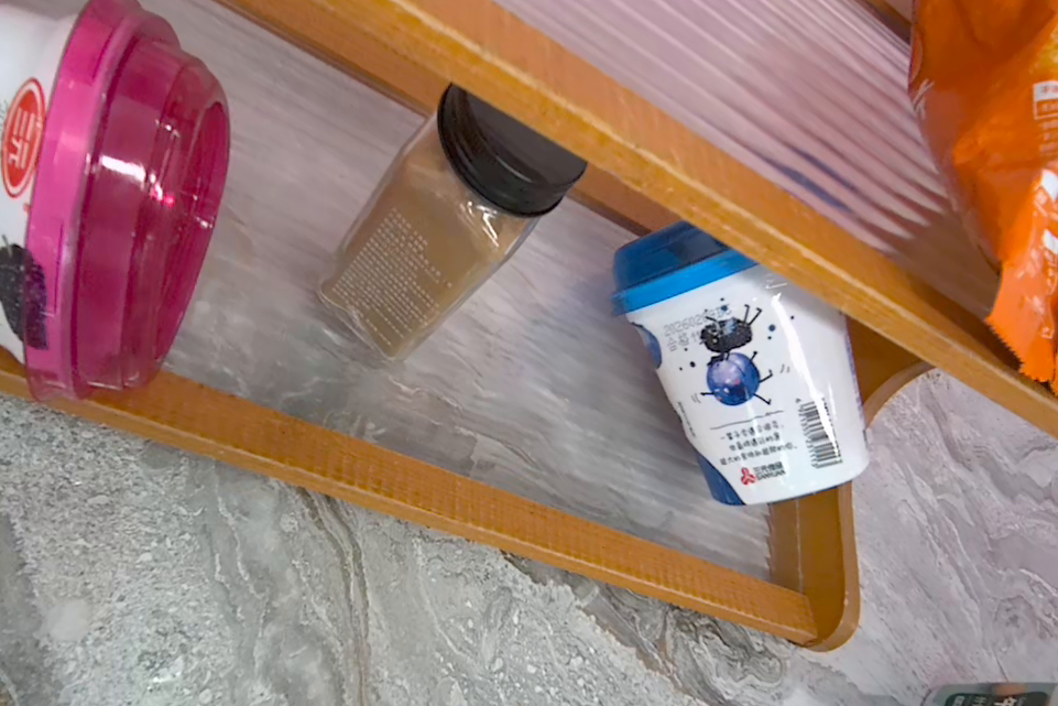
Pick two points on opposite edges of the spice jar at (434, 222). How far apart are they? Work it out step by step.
Real span ≈ 4.2 cm
Edges: (380, 182), (499, 269)
Span in the image = √((499 - 380)² + (269 - 182)²) = 147 px
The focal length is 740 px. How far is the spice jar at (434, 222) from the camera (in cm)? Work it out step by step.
Depth = focal length · real span / span in the image = 740 · 4.2 / 147 = 21.1 cm
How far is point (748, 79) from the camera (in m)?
0.206
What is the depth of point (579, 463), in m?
0.331
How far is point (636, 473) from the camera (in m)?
0.345
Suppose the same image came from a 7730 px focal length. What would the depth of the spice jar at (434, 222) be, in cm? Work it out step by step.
Depth = focal length · real span / span in the image = 7730 · 4.2 / 147 = 220.9 cm
